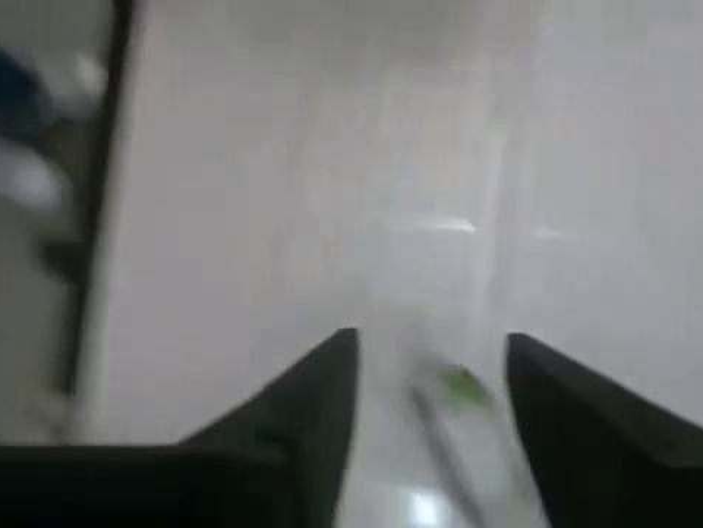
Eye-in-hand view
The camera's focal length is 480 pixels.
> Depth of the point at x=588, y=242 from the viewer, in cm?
Approx. 31.9 cm.
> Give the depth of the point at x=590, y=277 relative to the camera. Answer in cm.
Approx. 31.7 cm.
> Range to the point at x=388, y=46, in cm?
Approx. 32.8 cm.
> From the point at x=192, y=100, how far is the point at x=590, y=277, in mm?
Approx. 297 mm.
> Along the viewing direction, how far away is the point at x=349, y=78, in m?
Approx. 0.327 m.
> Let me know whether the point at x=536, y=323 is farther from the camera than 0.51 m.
No.
